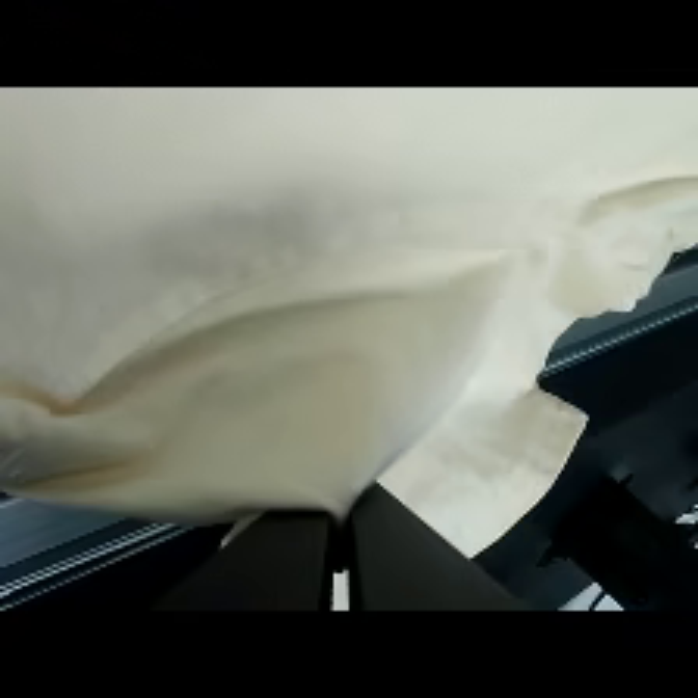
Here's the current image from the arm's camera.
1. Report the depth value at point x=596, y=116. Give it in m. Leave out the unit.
0.220
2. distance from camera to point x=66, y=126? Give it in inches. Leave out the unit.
4.9
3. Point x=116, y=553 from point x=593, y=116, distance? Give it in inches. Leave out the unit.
7.2
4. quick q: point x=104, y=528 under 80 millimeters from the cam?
no
